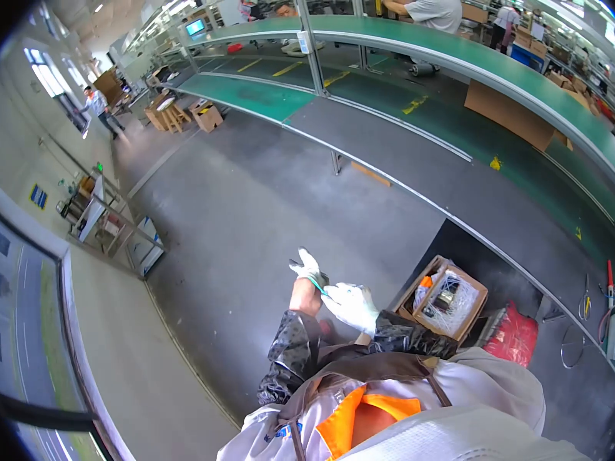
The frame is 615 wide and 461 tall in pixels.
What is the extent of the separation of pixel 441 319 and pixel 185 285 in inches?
70.22

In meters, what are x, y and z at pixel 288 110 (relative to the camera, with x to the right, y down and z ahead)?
(-0.113, -0.681, 1.222)

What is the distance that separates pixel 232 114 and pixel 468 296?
2975mm

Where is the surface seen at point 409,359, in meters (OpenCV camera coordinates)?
(0.133, 0.171, 0.258)

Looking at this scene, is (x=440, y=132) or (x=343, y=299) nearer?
(x=343, y=299)

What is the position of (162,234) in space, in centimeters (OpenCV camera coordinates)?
(-141.2, 3.1, 199.7)

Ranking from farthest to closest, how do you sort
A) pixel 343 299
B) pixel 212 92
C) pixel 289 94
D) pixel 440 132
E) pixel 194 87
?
pixel 194 87
pixel 212 92
pixel 289 94
pixel 440 132
pixel 343 299

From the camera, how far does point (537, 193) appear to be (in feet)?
2.253

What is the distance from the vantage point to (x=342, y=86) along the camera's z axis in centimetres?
122.4

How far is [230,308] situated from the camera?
60.42 inches

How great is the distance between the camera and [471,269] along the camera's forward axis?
1.409 m

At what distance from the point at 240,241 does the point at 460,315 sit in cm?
147.2

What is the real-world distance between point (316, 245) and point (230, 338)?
878 mm

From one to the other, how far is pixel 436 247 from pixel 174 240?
2102 mm

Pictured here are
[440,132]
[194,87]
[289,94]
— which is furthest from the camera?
[194,87]

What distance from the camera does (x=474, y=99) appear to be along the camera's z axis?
88.1 cm

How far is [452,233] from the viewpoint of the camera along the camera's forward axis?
54.96 inches

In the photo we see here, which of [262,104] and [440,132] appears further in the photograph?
[262,104]

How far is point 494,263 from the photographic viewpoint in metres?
1.222

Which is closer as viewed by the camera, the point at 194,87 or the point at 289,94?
the point at 289,94

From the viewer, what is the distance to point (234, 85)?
163.9cm

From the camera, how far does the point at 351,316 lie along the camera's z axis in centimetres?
44.0

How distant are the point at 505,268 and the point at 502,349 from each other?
0.790m
